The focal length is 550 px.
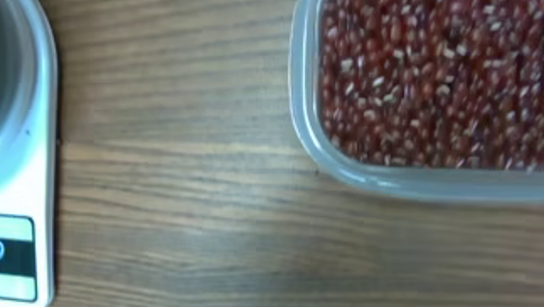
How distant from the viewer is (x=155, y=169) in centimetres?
32.7

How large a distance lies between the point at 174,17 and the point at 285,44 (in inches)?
2.68

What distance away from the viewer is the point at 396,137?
0.842ft

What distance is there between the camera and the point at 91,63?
330 mm

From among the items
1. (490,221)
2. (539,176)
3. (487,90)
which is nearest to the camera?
(539,176)

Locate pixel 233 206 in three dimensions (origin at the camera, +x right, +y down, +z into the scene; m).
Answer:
(-0.024, 0.032, 0.323)

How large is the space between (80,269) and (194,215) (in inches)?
3.26

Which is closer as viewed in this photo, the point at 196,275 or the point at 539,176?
the point at 539,176

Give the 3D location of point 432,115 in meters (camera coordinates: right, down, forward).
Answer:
(0.071, -0.016, 0.259)

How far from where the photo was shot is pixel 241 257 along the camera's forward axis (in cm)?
32.2

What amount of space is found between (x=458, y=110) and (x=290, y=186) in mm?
101

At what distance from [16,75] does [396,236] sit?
22.9 centimetres

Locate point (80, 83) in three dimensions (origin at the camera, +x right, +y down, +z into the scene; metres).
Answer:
(-0.119, -0.044, 0.331)

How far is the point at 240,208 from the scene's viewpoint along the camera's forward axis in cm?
32.3

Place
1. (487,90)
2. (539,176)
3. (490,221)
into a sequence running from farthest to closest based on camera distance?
(490,221), (487,90), (539,176)

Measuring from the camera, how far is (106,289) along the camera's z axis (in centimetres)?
32.8

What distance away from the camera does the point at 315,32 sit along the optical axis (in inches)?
9.95

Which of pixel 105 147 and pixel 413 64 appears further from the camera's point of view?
pixel 105 147

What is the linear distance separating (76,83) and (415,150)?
0.20m

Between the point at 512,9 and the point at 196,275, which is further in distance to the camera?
the point at 196,275

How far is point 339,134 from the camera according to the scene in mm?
260

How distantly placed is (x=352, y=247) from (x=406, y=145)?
0.09 m

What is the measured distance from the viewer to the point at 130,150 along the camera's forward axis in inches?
12.91
